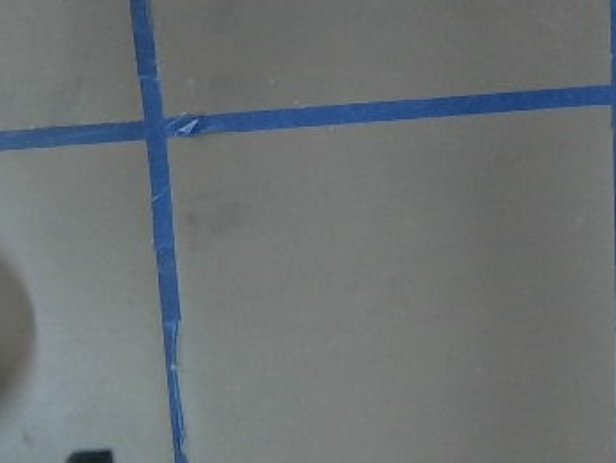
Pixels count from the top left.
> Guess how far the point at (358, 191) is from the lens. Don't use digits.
Forty-two centimetres.
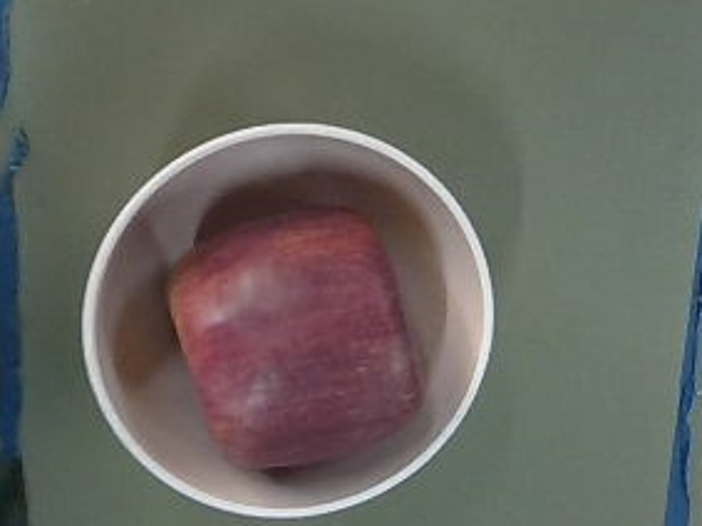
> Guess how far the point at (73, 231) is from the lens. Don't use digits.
Thirty-seven centimetres.
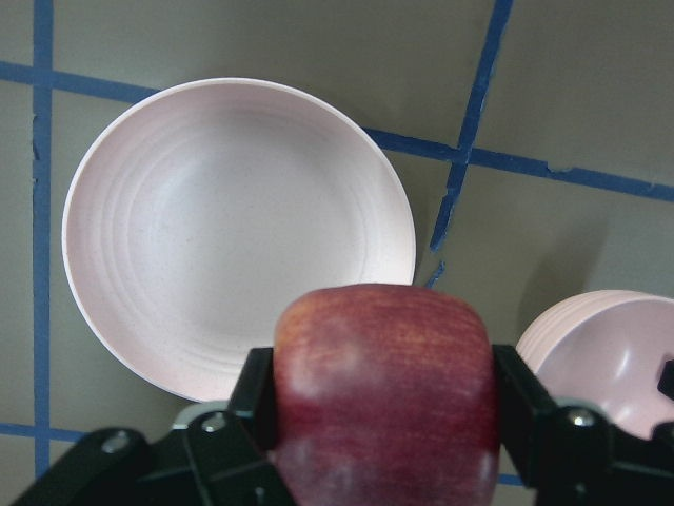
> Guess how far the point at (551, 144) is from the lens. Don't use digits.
Thirty centimetres.
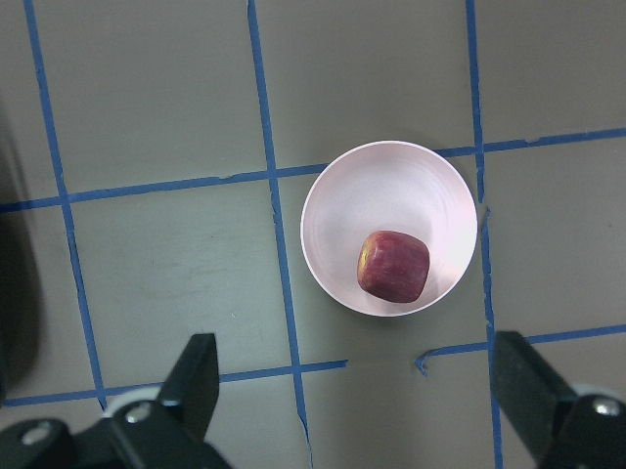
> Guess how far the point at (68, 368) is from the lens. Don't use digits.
Fifty-four centimetres.
